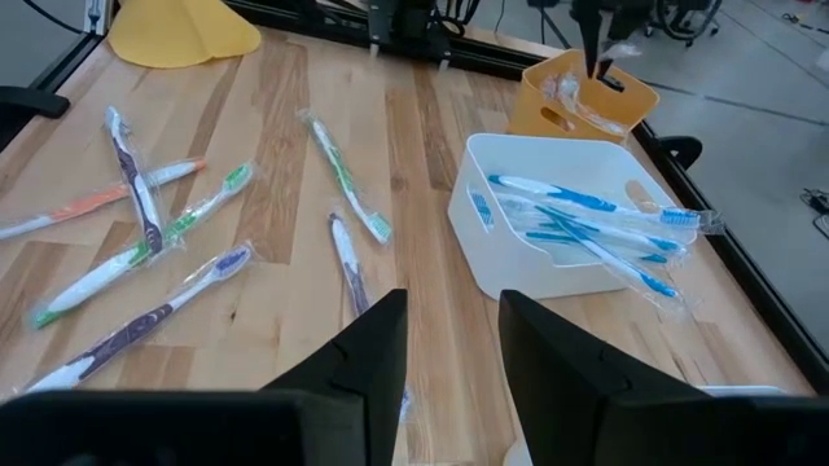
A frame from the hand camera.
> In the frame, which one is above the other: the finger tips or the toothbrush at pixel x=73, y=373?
The finger tips.
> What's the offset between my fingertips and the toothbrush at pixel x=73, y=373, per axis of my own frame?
Left by 209 mm; down by 104 mm; forward by 102 mm.
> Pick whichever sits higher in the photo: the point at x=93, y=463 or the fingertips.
The fingertips.
